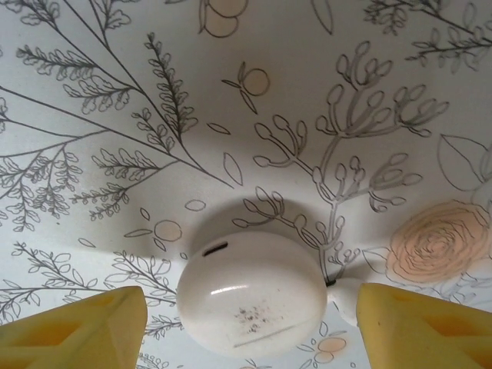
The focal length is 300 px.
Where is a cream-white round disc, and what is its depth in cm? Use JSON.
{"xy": [250, 296], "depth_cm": 8.7}
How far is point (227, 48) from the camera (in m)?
0.07
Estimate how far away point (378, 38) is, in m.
0.07
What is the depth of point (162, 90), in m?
0.08
